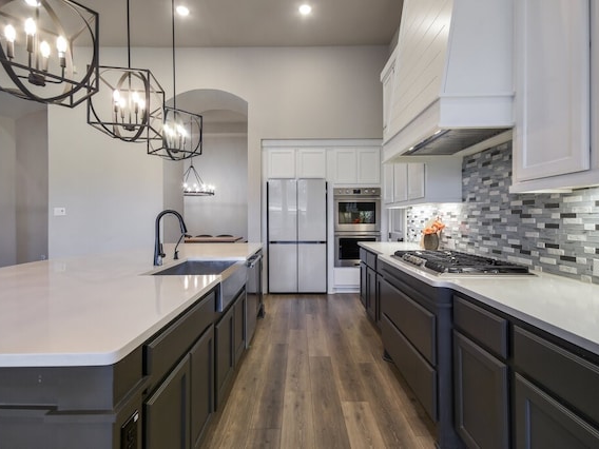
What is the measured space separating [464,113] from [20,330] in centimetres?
202

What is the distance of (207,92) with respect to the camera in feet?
16.4

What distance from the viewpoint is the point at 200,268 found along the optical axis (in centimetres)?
247

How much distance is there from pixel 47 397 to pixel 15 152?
22.3ft

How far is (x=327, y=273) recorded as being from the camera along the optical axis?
496cm

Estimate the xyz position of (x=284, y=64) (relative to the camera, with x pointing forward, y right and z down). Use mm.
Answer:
(4970, -247, -2514)

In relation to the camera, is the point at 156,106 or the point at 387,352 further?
the point at 156,106

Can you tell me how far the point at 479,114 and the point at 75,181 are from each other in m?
5.42

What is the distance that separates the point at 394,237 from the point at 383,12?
9.75 feet

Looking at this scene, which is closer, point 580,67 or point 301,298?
point 580,67

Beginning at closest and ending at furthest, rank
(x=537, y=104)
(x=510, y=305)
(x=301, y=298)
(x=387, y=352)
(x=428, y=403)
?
(x=510, y=305)
(x=537, y=104)
(x=428, y=403)
(x=387, y=352)
(x=301, y=298)

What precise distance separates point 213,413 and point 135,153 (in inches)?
172

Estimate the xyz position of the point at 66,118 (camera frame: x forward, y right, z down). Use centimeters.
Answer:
(476, -359, -164)

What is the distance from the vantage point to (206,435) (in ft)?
5.10

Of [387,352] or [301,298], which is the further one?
[301,298]

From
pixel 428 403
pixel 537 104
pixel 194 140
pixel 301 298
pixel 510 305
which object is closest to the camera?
pixel 510 305

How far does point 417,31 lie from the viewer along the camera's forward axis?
218 cm

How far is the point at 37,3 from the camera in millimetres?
1453

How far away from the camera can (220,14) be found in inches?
161

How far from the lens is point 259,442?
5.51 ft

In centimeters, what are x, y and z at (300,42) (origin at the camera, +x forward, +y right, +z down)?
(484, 0, -278)

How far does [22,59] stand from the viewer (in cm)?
329

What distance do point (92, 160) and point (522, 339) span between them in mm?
5621
